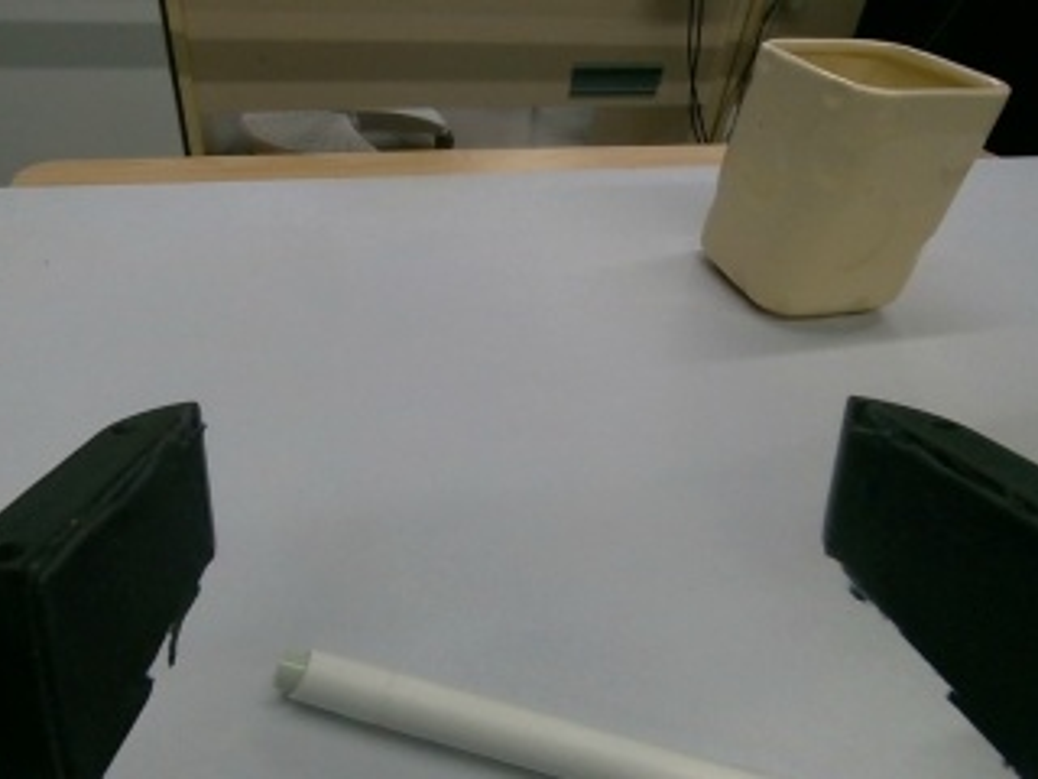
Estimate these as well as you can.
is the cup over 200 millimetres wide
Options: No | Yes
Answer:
No
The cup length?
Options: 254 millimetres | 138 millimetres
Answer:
138 millimetres
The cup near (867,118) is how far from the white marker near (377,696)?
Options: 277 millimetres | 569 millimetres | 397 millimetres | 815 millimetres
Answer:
277 millimetres
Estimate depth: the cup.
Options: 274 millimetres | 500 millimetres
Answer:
274 millimetres
